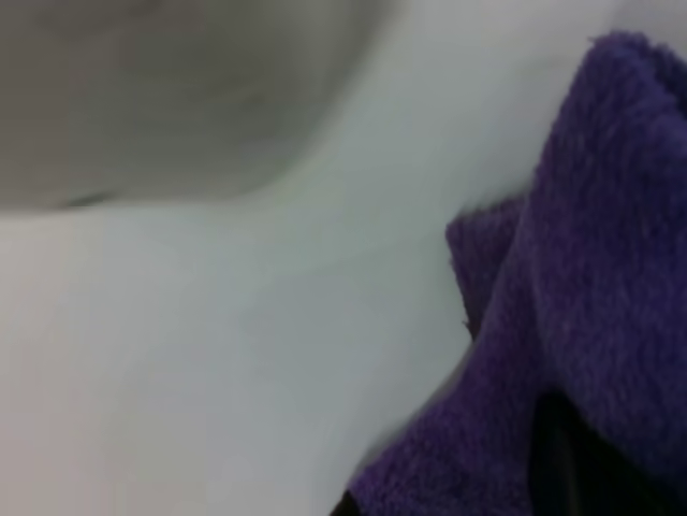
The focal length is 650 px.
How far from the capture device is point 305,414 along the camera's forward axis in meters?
0.156

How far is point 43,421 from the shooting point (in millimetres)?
180

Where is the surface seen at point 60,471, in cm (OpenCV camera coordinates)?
(-7.5, 5.7, 17.9)

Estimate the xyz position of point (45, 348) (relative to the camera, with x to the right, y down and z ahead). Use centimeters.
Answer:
(-7.8, 2.3, 17.7)

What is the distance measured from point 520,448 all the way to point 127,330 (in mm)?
101

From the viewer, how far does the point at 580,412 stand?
0.358ft

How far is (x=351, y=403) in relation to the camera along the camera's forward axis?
0.501 ft

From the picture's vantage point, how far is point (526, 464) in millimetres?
126

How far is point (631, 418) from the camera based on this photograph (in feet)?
0.330

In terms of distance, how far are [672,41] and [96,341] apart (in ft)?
0.490

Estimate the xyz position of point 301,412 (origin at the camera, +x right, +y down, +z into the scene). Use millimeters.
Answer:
(-9, 36, 156)

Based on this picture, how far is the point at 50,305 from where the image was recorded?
0.576ft

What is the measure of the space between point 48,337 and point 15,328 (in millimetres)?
11

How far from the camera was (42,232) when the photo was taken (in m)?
0.173

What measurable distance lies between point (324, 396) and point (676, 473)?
0.248 ft

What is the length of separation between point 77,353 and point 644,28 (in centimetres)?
15.3

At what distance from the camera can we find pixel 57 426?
179mm
